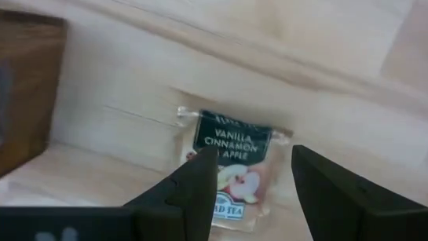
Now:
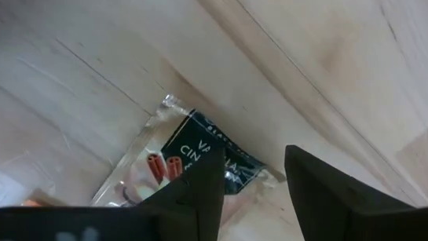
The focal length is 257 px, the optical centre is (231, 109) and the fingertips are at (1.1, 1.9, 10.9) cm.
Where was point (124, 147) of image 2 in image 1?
[168, 157]
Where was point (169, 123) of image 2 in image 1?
[188, 126]
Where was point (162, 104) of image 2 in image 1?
[177, 115]
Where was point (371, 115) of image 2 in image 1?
[337, 54]
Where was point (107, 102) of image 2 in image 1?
[144, 129]
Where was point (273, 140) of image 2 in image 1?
[268, 107]
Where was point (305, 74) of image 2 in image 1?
[266, 50]
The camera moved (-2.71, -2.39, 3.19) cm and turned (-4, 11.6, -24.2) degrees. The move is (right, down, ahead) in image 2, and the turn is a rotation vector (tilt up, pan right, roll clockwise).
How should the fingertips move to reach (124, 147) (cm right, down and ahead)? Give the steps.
In image 1: (168, 157)
Lens distortion: small
Without the rotation = (168, 157) rotated by (4, -11.6, 24.2) degrees = (99, 99)
Parallax in y = 99 − 147 = -48 px
Pixels from centre = 99 − 109 = -10 px
Depth = (focal length × move down − pixels from centre × move ahead) / parallax = (257 × (-2.39) − (-10) × 3.19) / (-48) = (-614.23 − (-31.9)) / (-48) = -582.33 / (-48) = 12.1 cm
Right of the camera = (x − centre x) × depth / focal length = (124 − 231) × 12.1 / 257 = -5.0 cm
Down from the camera = (y − centre y) × depth / focal length = (147 − 109) × 12.1 / 257 = 1.8 cm
From the fingertips = (right, down, depth) − fingertips = (-5.0, 1.8, 12.1) − (1.1, 1.9, 10.9) = (-6.1, -0.1, 1.2) cm
Would closing now pinch that exact spot? no
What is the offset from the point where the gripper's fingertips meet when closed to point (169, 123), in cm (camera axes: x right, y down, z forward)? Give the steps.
In image 1: (188, 126)
Lens distortion: small
Without the rotation = (188, 126) rotated by (4, -11.6, 24.2) degrees = (134, 77)
Parallax in y = 77 − 123 = -46 px
Pixels from centre = 77 − 109 = -32 px
Depth = (focal length × move down − pixels from centre × move ahead) / parallax = (257 × (-2.39) − (-32) × 3.19) / (-46) = (-614.23 − (-102.08)) / (-46) = -512.15 / (-46) = 11.1 cm
Right of the camera = (x − centre x) × depth / focal length = (169 − 231) × 11.1 / 257 = -2.7 cm
Down from the camera = (y − centre y) × depth / focal length = (123 − 109) × 11.1 / 257 = 0.6 cm
From the fingertips = (right, down, depth) − fingertips = (-2.7, 0.6, 11.1) − (1.1, 1.9, 10.9) = (-3.8, -1.3, 0.2) cm
Would closing now pinch that exact spot? maybe
